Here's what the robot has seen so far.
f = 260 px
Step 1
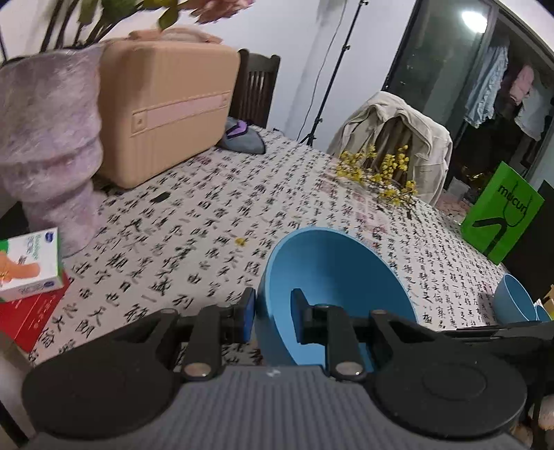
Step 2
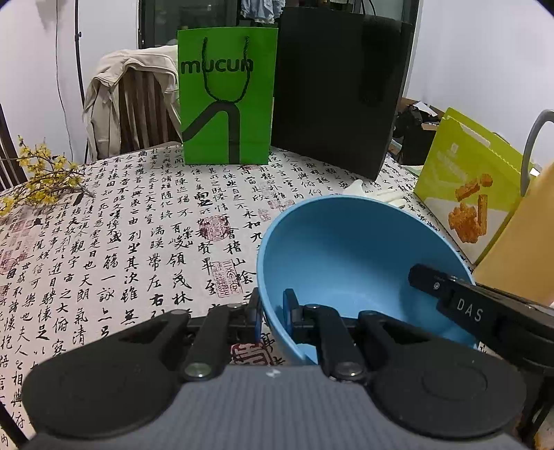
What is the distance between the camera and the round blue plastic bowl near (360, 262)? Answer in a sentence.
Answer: I'd say 21.3 centimeters.
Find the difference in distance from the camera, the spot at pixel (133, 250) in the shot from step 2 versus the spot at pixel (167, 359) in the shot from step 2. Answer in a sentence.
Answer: The spot at pixel (133, 250) in the shot from step 2 is farther by 25.8 centimeters.
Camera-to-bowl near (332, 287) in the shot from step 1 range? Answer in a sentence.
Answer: The camera is 23.6 centimeters from the bowl near (332, 287) in the shot from step 1.
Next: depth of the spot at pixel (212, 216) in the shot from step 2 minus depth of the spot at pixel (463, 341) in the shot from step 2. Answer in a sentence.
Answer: It's 27.1 centimeters farther away.
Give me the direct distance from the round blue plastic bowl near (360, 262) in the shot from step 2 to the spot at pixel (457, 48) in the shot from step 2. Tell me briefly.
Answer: Best guess: 283.0 centimeters.
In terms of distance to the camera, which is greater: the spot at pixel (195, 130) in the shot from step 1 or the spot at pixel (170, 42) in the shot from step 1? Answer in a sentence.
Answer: The spot at pixel (195, 130) in the shot from step 1 is further away.
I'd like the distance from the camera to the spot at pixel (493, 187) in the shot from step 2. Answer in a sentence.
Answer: Its depth is about 29.4 centimeters.
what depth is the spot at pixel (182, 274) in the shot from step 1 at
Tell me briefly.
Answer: Maybe 30.2 centimeters.
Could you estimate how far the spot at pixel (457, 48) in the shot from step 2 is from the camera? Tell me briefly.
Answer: Close to 156.2 centimeters.
